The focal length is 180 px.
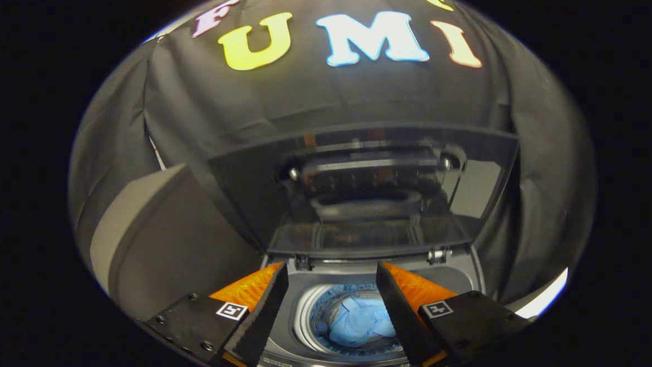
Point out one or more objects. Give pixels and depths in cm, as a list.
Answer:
- top-loading washing machine (451, 276): 20.0 cm

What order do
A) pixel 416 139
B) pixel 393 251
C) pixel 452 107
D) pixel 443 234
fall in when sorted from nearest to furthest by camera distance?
pixel 416 139 → pixel 443 234 → pixel 393 251 → pixel 452 107

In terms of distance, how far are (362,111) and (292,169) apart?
53.1 centimetres

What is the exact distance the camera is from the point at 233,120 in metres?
0.64

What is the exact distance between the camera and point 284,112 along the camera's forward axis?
633 millimetres

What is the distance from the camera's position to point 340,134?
0.15 metres

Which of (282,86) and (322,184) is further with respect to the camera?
(282,86)

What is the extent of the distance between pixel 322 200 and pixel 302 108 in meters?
0.55

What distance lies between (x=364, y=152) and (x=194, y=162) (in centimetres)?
84.2

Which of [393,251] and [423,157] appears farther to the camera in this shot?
[393,251]

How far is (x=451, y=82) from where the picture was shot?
0.45 m

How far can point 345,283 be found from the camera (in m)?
0.27

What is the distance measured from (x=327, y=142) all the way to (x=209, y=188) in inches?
32.78

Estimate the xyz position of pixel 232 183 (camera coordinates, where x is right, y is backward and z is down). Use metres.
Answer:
(-0.114, -0.201, -0.001)

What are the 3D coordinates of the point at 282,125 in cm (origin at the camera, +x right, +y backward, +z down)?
(-17.1, -66.1, -26.2)

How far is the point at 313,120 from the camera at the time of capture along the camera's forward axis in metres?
0.64

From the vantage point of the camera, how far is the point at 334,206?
20.1 cm

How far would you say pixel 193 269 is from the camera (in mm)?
166
